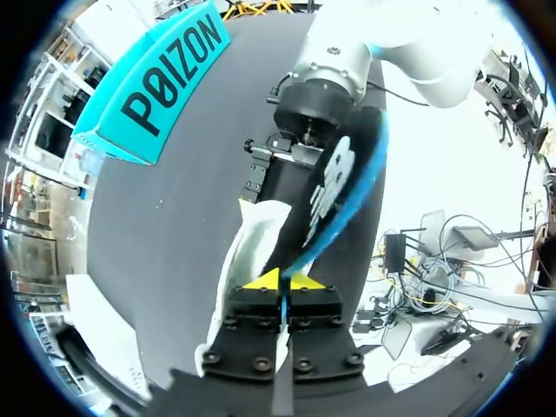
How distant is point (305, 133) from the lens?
0.489 ft

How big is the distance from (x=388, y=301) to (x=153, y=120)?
1135 millimetres

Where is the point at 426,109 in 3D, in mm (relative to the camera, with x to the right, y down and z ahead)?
(1223, -802, 1030)

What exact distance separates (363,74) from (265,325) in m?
0.25

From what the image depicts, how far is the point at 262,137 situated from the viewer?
271 mm

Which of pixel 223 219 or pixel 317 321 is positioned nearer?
pixel 317 321

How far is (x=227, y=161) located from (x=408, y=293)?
102.9 cm

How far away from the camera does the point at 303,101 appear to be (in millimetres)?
122

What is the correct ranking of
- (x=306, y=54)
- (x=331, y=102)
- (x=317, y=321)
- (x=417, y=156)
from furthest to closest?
1. (x=417, y=156)
2. (x=306, y=54)
3. (x=331, y=102)
4. (x=317, y=321)

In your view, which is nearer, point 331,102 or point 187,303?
point 331,102

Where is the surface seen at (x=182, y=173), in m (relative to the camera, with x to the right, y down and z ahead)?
(-0.172, -0.054, 0.280)

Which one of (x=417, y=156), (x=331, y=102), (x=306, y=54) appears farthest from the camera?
(x=417, y=156)

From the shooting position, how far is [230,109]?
11.44 inches

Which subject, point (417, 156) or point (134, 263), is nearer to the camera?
point (134, 263)

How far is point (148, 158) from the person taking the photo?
273 millimetres

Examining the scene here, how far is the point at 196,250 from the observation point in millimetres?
253

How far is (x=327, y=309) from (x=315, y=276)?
165 millimetres

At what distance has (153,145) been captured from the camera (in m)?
0.27

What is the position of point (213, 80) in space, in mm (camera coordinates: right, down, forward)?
(-151, -274, 316)

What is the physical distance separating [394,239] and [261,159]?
0.87m

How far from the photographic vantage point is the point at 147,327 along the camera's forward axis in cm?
23.9

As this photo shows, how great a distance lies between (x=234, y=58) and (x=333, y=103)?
371 mm

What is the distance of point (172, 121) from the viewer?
298 millimetres
